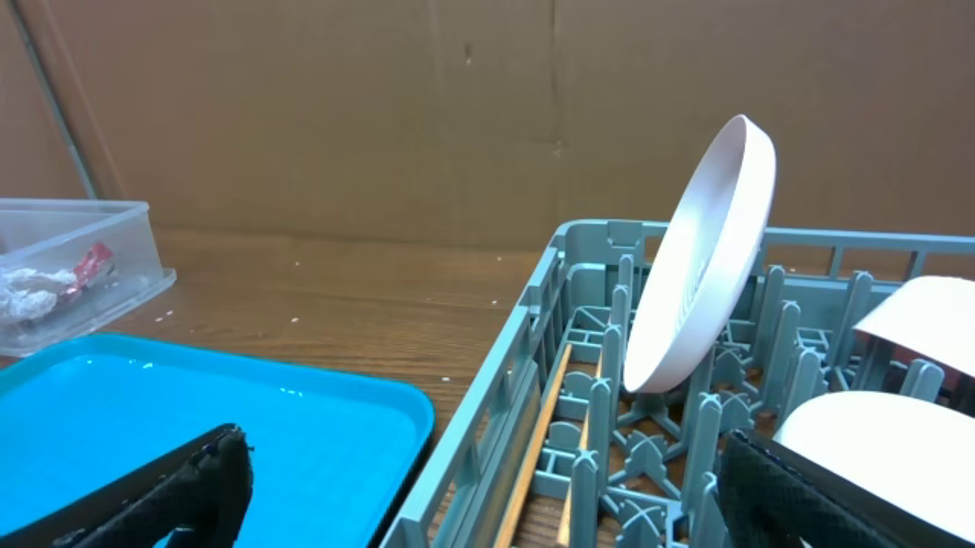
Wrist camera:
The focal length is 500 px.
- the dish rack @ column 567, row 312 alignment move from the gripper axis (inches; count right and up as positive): [3, -6]
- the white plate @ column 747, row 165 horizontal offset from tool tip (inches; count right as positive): 5
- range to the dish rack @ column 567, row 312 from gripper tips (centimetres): 35
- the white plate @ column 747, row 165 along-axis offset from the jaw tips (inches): 7
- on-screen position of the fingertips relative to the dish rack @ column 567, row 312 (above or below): below
